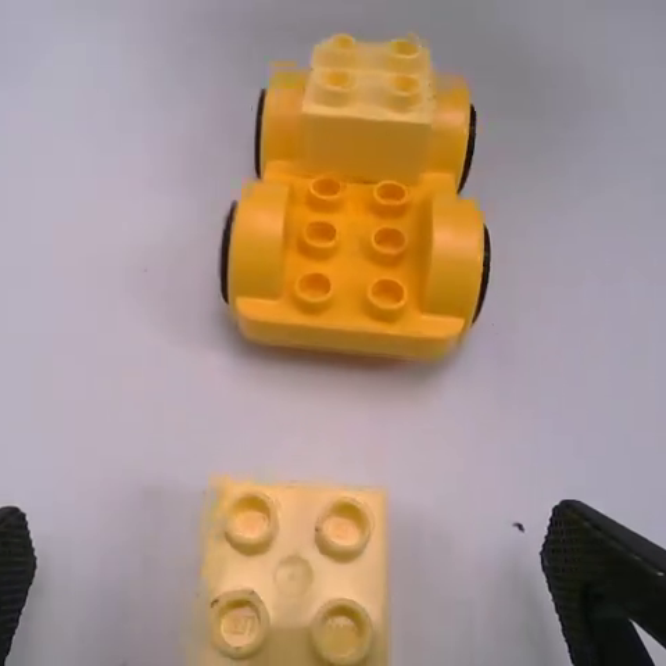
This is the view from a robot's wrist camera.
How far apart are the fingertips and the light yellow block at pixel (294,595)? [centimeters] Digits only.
1.0

